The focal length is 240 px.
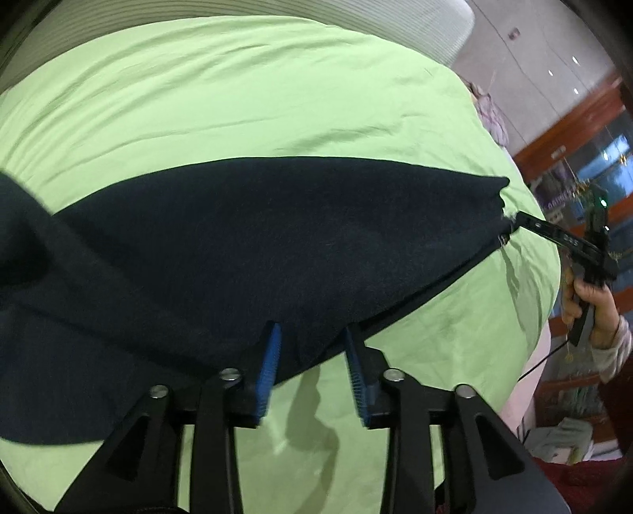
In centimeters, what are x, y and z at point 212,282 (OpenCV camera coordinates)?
(-6.5, 1.2, 15.0)

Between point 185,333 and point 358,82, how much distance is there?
392 mm

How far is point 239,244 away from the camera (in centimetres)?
16.1

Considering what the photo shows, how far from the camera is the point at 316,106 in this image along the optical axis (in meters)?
0.272

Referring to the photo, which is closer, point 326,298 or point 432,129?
point 326,298

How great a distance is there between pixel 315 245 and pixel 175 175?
117 mm

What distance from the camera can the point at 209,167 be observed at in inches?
6.23

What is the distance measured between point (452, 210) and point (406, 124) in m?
0.178

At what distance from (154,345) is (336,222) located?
15.6cm

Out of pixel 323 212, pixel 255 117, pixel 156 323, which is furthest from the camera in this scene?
pixel 255 117

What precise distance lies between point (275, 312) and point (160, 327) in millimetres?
78

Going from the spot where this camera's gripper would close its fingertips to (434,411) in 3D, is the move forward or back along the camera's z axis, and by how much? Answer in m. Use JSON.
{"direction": "back", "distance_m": 0.072}

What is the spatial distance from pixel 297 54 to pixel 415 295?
368 millimetres

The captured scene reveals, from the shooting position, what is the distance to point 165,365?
127 millimetres

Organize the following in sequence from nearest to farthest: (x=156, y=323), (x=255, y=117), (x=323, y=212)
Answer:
(x=156, y=323)
(x=323, y=212)
(x=255, y=117)

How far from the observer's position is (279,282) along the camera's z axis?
160mm

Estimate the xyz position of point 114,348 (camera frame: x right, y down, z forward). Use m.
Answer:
(-0.131, 0.056, 0.115)

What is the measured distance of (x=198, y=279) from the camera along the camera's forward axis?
0.485ft

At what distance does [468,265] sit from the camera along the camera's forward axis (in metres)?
0.221

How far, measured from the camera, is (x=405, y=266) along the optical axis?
0.611ft

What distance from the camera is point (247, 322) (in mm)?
148

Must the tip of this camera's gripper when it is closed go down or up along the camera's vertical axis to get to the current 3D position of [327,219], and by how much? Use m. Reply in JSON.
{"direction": "up", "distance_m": 0.068}

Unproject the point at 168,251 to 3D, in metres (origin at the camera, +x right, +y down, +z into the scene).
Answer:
(-0.098, -0.008, 0.145)

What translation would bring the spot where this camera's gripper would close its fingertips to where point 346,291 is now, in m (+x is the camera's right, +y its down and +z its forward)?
(0.024, -0.016, 0.036)

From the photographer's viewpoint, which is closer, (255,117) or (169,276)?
(169,276)

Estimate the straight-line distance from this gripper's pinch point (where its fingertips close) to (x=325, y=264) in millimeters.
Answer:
53

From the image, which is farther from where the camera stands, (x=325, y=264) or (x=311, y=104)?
(x=311, y=104)
